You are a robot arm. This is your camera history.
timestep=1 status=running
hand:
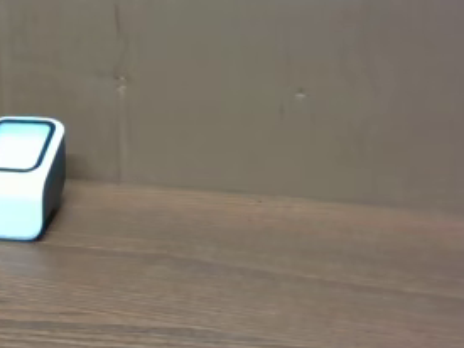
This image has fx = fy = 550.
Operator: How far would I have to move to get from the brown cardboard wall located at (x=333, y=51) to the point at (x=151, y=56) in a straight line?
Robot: ~18.6 cm.
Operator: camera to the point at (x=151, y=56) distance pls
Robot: ~59.9 cm.
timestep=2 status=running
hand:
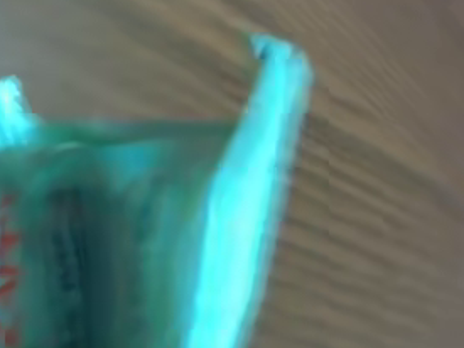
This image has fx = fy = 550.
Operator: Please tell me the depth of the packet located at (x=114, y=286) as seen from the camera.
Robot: ~8.6 cm.
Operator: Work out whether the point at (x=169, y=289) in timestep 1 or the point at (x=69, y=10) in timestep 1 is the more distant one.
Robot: The point at (x=69, y=10) in timestep 1.
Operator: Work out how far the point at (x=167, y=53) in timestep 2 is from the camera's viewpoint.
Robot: ~17.2 cm.
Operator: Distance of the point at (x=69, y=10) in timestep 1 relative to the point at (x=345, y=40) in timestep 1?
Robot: ~28.8 cm.
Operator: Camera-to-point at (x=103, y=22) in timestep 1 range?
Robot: ~59.0 cm.
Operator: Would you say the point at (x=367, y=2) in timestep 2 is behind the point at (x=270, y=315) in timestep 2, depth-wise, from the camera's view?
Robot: Yes.
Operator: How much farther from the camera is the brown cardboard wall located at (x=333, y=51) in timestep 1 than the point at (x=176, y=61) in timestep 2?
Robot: 41.3 cm.
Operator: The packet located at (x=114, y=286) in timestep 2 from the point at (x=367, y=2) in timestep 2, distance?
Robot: ~22.4 cm.
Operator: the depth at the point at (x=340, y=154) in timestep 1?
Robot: ~62.5 cm.
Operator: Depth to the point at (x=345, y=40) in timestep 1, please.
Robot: ~58.3 cm.
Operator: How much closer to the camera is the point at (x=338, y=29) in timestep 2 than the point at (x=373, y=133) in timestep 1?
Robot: 36.4 cm.
